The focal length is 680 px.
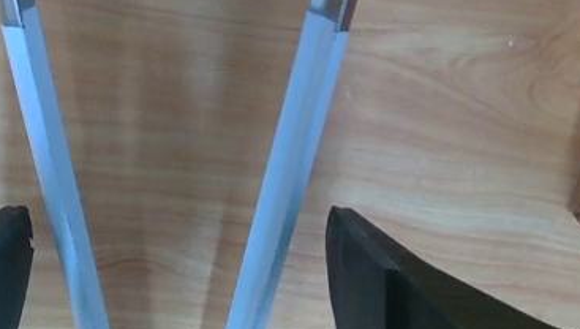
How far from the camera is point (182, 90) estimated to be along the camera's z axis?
0.150m

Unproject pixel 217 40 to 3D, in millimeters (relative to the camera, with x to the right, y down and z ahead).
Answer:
(-16, -27, 147)

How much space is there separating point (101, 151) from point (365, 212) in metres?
0.067

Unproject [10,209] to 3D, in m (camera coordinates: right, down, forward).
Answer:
(-0.058, 0.009, 0.136)

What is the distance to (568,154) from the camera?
181 mm

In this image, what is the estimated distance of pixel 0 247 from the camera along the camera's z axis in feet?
0.394

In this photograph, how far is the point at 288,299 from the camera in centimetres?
17.7

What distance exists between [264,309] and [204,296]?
1.5 cm

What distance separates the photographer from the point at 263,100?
0.509 feet

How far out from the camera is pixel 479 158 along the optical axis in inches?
6.90

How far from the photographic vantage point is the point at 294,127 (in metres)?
0.157

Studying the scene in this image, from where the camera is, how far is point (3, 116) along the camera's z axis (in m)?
0.141

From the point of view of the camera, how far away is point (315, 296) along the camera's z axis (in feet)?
0.585

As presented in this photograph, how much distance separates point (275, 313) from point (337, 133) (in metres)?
0.050

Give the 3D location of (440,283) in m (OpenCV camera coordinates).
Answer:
(0.021, 0.017, 0.103)
